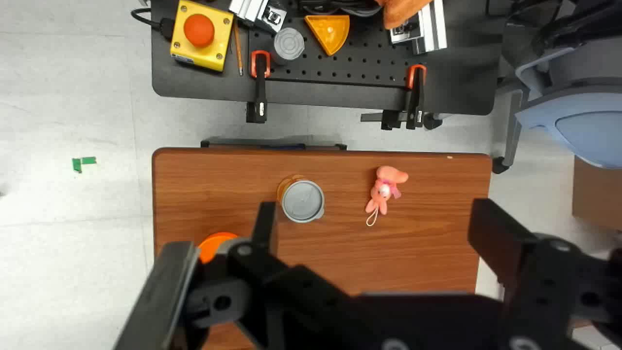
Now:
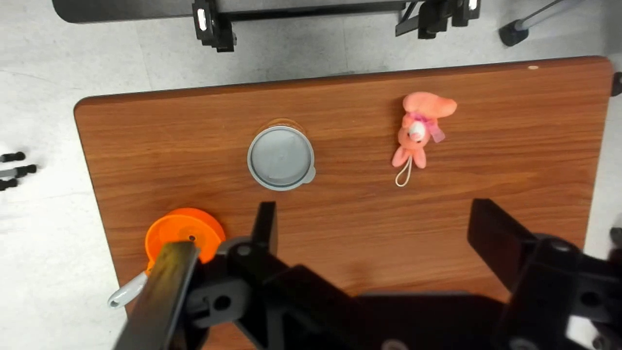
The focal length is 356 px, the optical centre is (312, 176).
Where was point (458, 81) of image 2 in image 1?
[408, 161]
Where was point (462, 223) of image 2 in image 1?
[406, 253]
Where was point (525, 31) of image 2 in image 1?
[440, 120]
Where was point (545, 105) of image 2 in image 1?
[456, 180]
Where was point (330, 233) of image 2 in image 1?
[320, 256]
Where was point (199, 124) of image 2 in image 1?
[242, 174]
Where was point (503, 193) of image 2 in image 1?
[431, 234]
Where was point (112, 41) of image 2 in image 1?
[104, 86]
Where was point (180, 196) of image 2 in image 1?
[219, 224]
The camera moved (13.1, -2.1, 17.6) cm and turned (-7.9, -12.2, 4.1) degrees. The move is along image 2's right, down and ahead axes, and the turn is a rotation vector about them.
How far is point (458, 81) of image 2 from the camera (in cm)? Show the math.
Match in image 1: (408, 161)
Lens distortion: small
Without the rotation = (408, 161) rotated by (7.9, 12.2, -4.1) degrees = (495, 97)
Shift in x = 495 - 458 = 37 px
Pixels from centre = 495 - 312 = 183 px
Depth = (focal length · move right - pixels from centre · move ahead) / shift = (356 · 13.1 - 183 · 17.6) / 37 = (4663.6 - 3220.8) / 37 = 1442.8 / 37 = 39.0 cm
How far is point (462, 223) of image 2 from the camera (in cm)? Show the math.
Match in image 1: (406, 253)
Lens distortion: small
Without the rotation = (406, 253) rotated by (7.9, 12.2, -4.1) degrees = (495, 197)
Shift in x = 495 - 462 = 33 px
Pixels from centre = 495 - 312 = 183 px
Depth = (focal length · move right - pixels from centre · move ahead) / shift = (356 · 13.1 - 183 · 17.6) / 33 = (4663.6 - 3220.8) / 33 = 1442.8 / 33 = 43.7 cm
